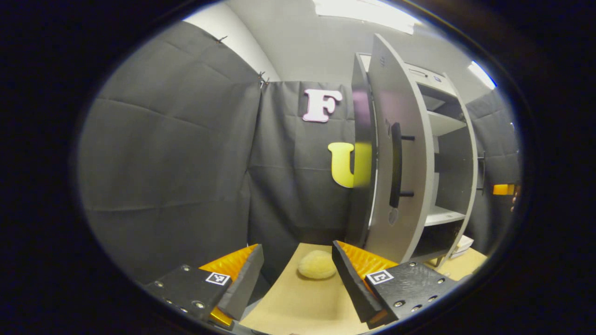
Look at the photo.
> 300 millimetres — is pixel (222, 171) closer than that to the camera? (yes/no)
No
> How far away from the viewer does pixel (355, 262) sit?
It's roughly 9.1 centimetres from the lens.
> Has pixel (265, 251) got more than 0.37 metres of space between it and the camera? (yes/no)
Yes
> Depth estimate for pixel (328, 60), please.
About 188.9 centimetres from the camera.
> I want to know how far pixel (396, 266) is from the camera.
About 6.7 centimetres from the camera.
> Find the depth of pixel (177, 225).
Its depth is about 42.8 centimetres.
